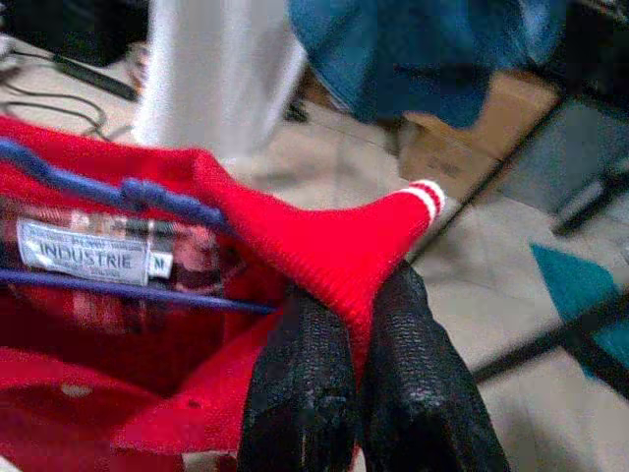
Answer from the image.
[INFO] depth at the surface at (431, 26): 58.3 centimetres
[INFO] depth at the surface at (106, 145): 11.2 centimetres
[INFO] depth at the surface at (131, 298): 12.7 centimetres
